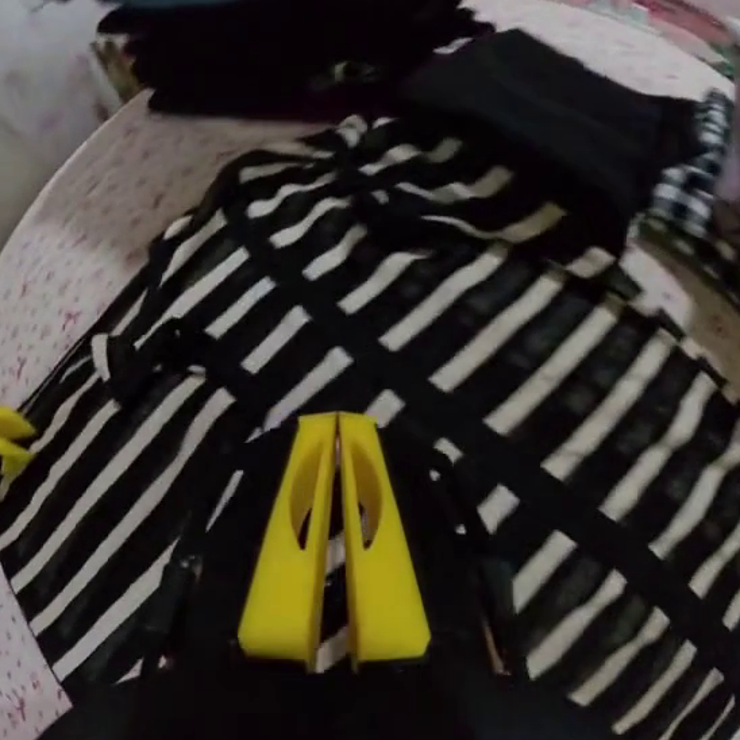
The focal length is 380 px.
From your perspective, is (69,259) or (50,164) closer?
(69,259)

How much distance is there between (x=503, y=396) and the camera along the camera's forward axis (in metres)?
0.168

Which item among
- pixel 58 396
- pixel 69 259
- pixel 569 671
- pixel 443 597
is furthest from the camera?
pixel 69 259

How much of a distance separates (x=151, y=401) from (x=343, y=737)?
7.81 inches

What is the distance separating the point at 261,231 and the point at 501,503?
20.2cm

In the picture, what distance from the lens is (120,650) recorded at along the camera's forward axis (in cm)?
13.4

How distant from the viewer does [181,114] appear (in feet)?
1.091

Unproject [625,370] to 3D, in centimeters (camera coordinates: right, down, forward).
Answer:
(12.7, -0.3, 16.6)

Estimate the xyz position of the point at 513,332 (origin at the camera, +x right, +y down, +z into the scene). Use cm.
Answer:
(7.0, -1.9, 17.9)

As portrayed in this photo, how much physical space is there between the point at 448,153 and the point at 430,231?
0.048 meters

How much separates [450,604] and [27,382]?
331 mm

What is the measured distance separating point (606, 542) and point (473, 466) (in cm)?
7.1

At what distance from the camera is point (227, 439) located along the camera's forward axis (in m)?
0.175

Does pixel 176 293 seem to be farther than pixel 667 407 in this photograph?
Yes

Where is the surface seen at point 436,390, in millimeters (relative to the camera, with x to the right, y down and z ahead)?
(31, 9, 173)

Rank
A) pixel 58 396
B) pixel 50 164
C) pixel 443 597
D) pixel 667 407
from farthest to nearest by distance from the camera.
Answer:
pixel 50 164 → pixel 58 396 → pixel 667 407 → pixel 443 597

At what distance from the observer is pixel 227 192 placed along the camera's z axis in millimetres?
221

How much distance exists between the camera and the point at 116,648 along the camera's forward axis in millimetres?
134

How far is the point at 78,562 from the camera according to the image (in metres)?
0.156

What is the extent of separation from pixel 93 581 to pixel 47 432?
108mm

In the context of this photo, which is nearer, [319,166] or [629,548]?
[629,548]

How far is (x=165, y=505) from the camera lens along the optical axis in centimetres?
16.4

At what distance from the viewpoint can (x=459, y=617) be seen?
5.8 cm
